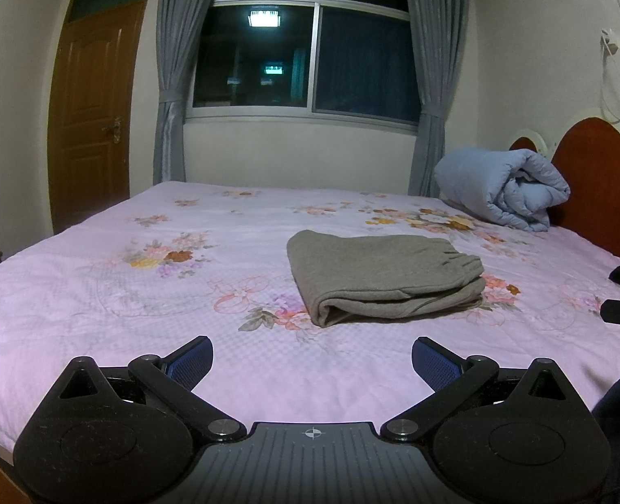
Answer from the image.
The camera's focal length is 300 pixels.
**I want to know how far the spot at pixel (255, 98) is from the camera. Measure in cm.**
About 181.6 centimeters.

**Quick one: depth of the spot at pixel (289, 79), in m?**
About 1.798 meters.

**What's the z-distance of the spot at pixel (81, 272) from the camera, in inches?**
About 17.0 inches.

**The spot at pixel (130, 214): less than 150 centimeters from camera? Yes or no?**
Yes.

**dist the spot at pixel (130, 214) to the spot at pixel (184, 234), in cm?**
About 30.0 centimeters.

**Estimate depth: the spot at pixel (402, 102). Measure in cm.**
About 189.8 centimeters.

